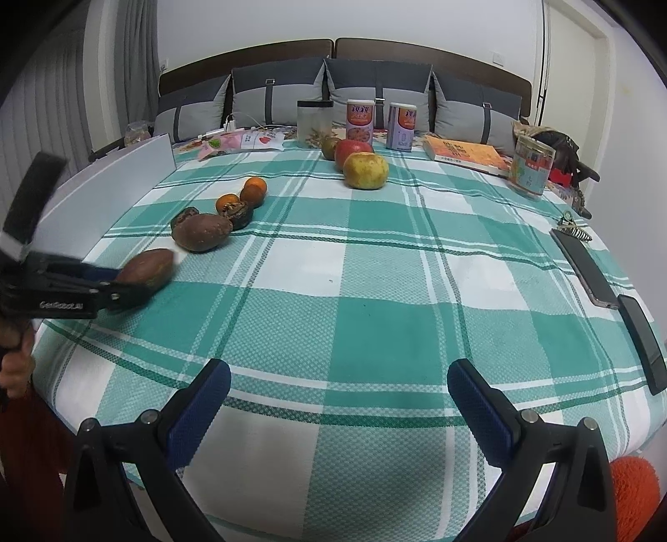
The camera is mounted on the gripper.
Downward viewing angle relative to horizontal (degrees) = 41
